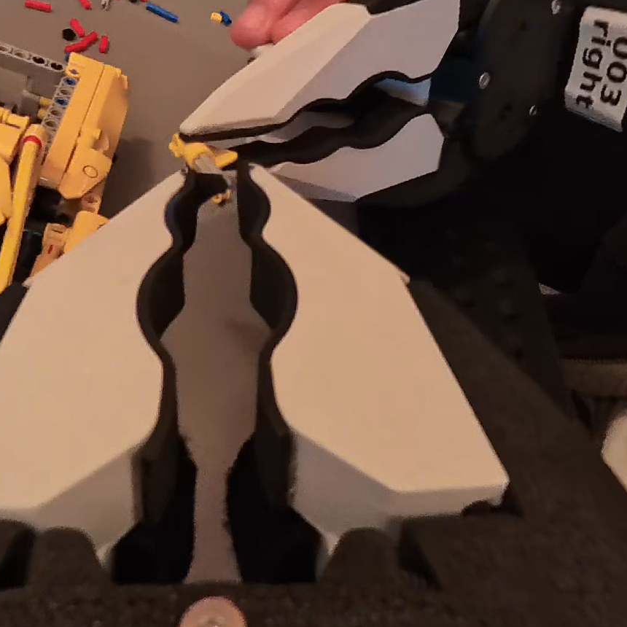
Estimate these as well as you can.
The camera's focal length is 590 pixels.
Depth reading at the surface at 6,280? Approx. 15.6 cm.
Depth reading at the surface at 421,448? Approx. 7.6 cm.
Depth reading at the surface at 318,75? Approx. 16.2 cm.
Depth reading at the surface at 479,517? Approx. 7.1 cm.
Depth reading at the surface at 510,448? Approx. 7.7 cm.
Depth reading at the surface at 411,223? Approx. 33.6 cm.
Please tell me the depth of the surface at 272,359 as seen from the camera. Approx. 8.4 cm.
